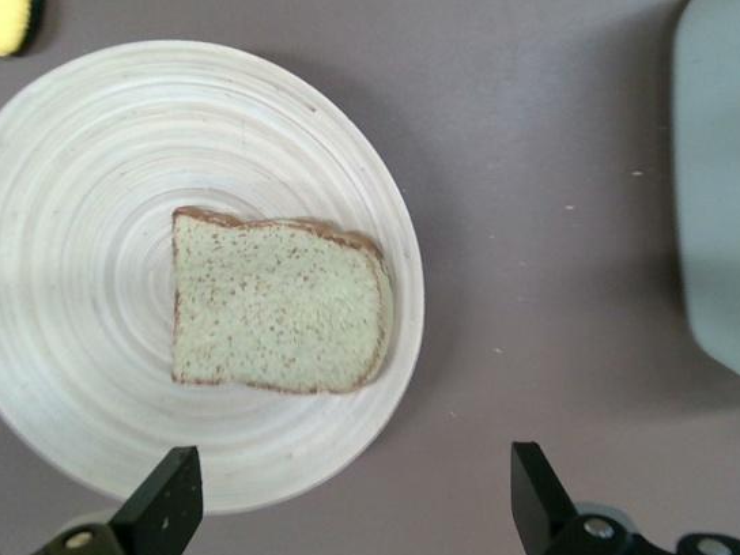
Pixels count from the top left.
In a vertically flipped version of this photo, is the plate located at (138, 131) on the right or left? left
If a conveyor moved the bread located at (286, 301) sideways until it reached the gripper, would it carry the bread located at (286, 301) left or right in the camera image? right
